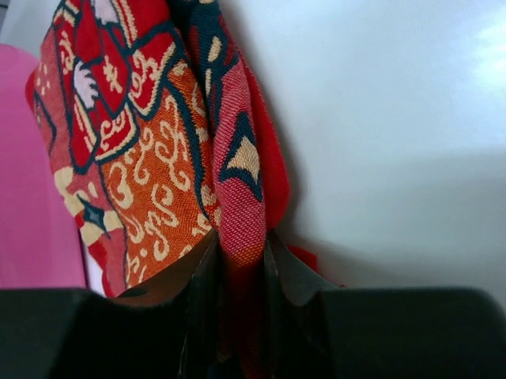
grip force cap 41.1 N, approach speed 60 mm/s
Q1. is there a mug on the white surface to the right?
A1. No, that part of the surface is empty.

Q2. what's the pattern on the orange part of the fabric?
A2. It has pale, cream-coloured curly swirls all over it.

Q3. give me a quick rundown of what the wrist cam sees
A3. A patterned piece of fabric in red, orange and dark blue lies on a smooth whitish surface, with its near end at the dark gripper fingers. Something flat and pink is at the left edge. The right side of the surface is mostly empty.

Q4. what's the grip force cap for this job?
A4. The grip force cap is 41.1 N.

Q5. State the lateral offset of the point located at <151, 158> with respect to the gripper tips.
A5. 45mm left.

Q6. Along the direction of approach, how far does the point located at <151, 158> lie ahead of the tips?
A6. About 30mm.

